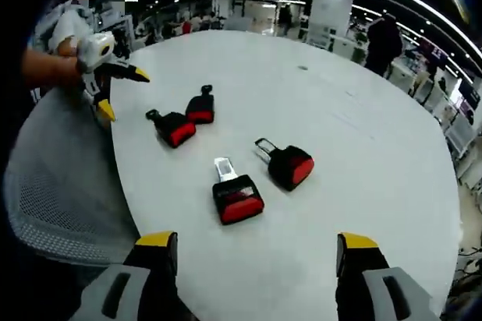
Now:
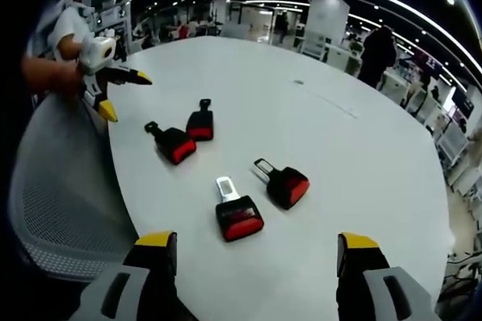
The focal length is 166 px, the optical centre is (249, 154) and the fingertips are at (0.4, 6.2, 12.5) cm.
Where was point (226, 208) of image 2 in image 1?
[223, 188]
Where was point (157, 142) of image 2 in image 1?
[158, 128]
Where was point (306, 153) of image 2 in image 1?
[309, 135]
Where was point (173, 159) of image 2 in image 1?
[172, 142]
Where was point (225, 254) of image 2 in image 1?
[222, 238]
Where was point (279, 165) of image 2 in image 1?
[282, 146]
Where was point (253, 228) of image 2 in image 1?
[252, 210]
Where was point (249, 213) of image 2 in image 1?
[247, 193]
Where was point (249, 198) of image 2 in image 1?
[248, 177]
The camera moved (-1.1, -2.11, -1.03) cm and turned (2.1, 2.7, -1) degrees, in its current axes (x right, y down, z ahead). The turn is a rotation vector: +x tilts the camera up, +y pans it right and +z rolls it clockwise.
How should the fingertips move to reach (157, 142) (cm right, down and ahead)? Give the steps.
Same point in image 1: (158, 128)
Lens distortion: too large to triangulate
Depth: about 25.7 cm
Right of the camera: about -16.1 cm
Down from the camera: about -2.1 cm
Offset = (right, down, depth) - fingertips = (-16.1, -2.1, 25.7) - (0.4, 6.2, 12.5) = (-16.5, -8.3, 13.2) cm
Would the fingertips close on that exact spot? no
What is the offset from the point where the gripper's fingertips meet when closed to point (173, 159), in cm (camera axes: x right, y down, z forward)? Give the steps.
Same point in image 1: (172, 142)
Lens distortion: too large to triangulate
Depth: about 24.9 cm
Right of the camera: about -12.4 cm
Down from the camera: about 0.8 cm
Offset = (right, down, depth) - fingertips = (-12.4, 0.8, 24.9) - (0.4, 6.2, 12.5) = (-12.8, -5.4, 12.4) cm
Would the fingertips close on that exact spot? no
